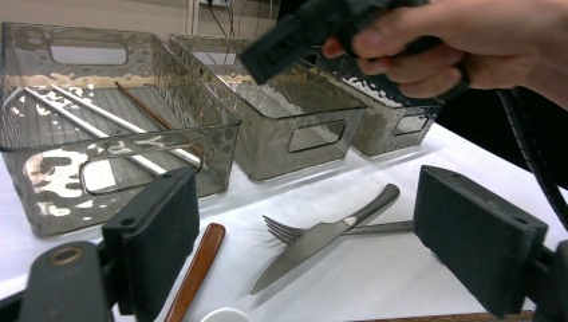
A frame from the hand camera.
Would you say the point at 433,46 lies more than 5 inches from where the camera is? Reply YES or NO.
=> YES.
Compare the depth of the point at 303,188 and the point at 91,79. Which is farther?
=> The point at 91,79.
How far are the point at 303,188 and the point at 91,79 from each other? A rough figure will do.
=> 13 inches.
